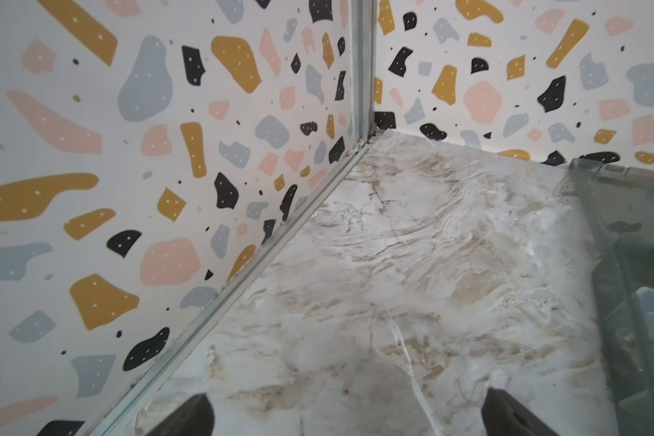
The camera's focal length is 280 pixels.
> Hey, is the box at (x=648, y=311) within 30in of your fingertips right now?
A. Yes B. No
A.
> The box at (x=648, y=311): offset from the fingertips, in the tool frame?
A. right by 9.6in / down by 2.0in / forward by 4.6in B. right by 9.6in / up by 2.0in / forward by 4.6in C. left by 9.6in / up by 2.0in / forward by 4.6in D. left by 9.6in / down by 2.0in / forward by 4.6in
A.
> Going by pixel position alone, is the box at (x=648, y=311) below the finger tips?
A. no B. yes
A.
